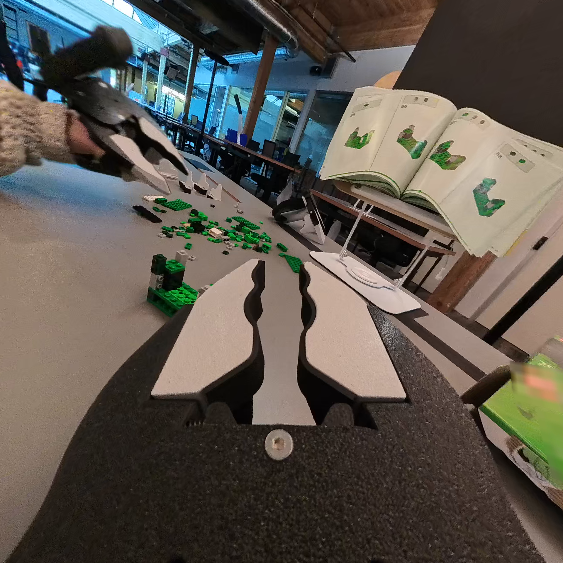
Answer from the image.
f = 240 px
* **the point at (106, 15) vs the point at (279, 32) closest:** the point at (279, 32)
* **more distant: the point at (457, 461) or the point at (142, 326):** the point at (142, 326)
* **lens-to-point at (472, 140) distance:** 0.372 m
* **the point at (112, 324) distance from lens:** 0.188 m
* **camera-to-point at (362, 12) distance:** 4.004 m
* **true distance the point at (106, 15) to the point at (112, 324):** 8.243 m
